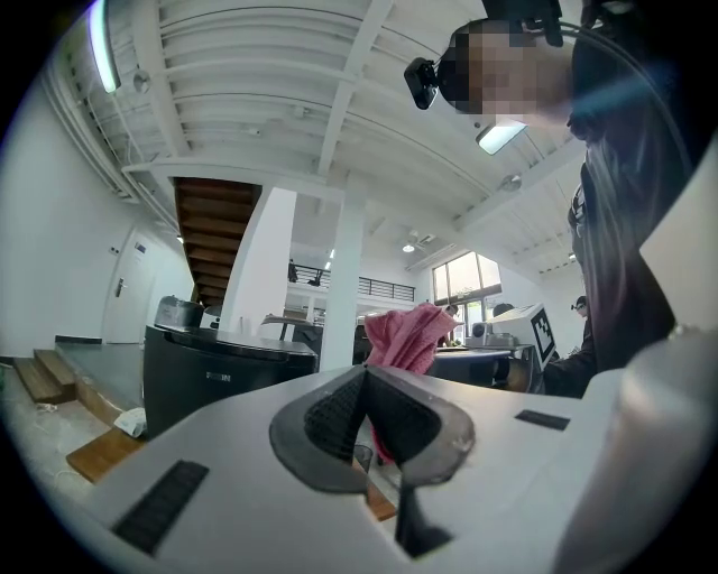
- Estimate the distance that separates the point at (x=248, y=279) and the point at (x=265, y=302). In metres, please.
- That's roughly 1.0 meters.
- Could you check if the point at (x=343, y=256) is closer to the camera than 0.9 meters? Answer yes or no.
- No.
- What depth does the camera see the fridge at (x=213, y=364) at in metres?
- Looks like 0.3 meters.
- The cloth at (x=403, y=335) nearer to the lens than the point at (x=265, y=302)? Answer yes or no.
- Yes.
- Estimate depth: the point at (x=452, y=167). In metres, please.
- It's about 1.5 meters away.
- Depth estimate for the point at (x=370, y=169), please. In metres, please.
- It's about 1.6 meters away.
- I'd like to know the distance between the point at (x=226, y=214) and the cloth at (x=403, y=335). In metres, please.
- The distance is about 2.7 meters.
